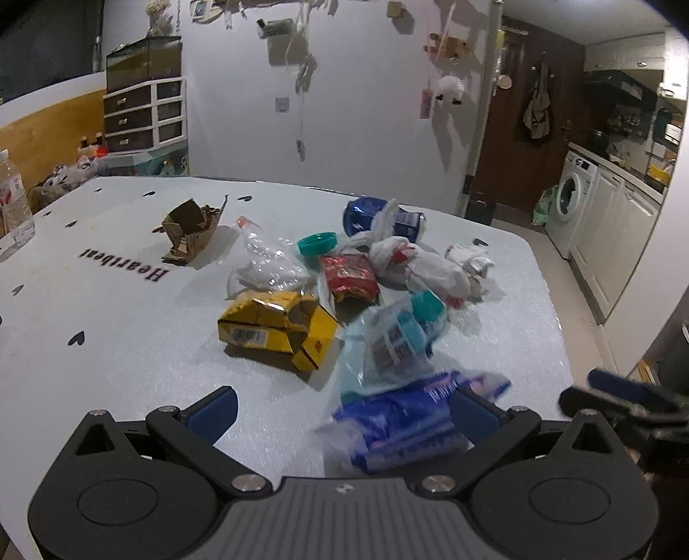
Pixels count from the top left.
Estimate depth: the spot at pixel column 539, row 244. Measure in mm.

Roughly 2302 mm.

Estimate depth: the spot at pixel column 338, row 316. Measure in mm.

Roughly 327 mm.

Estimate depth: the spot at pixel column 464, row 278. Measure in mm.

Roughly 310 mm.

Estimate depth: the spot at pixel column 315, row 112. Measure in mm.

Roughly 962 mm.

Estimate depth: the spot at pixel column 566, row 83. Measure in mm.

Roughly 1826 mm.

